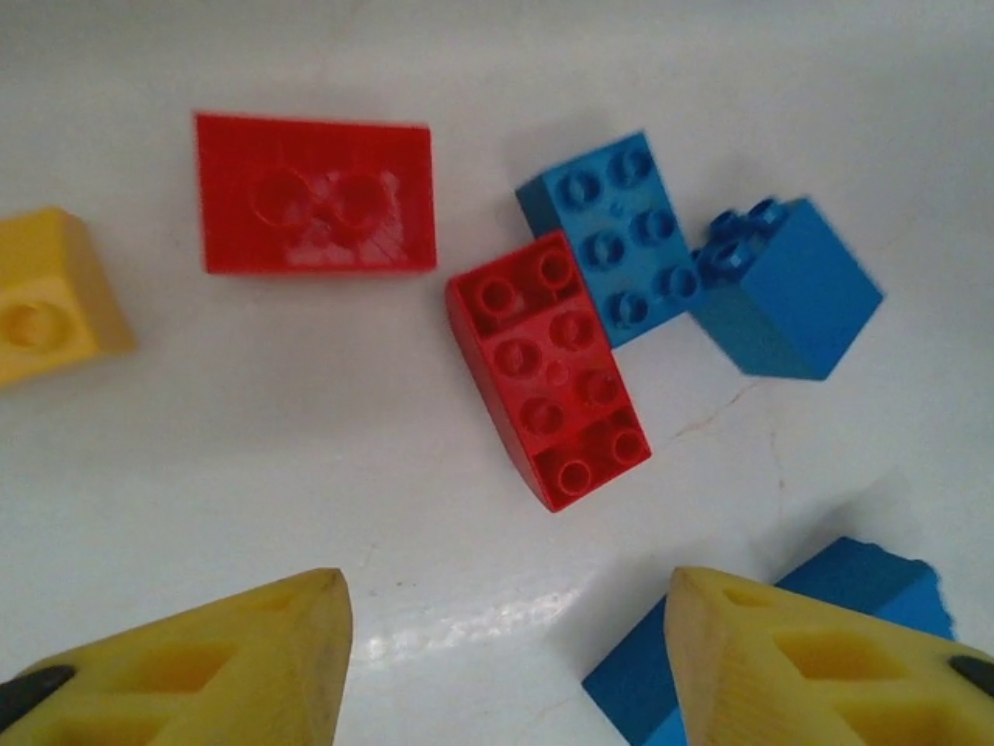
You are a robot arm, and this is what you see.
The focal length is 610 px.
**Should a planner that only sees the left half of the picture be able to grasp the yellow brick at 47,296?**
Yes

**If the blue block at 789,292 and the yellow brick at 47,296 swapped places, would the blue block at 789,292 end up farther from the camera than it is now?**
No

**If the blue block at 789,292 were pushed straight toward the flat red brick at 316,195, which way would it move from the camera's view, right or left?**
Left

**If your eyes travel up the frame, which of the red eight-stud brick at 547,370 or the flat red brick at 316,195 is the final one they meet?**
The flat red brick

**If you had to point to where the flat red brick at 316,195 is, would you point right or left of centre?**
Left

**Sweeping the gripper from the image's right edge toward its left edge, which object does it meet first, the yellow brick at 47,296 or the red eight-stud brick at 547,370?**
The red eight-stud brick

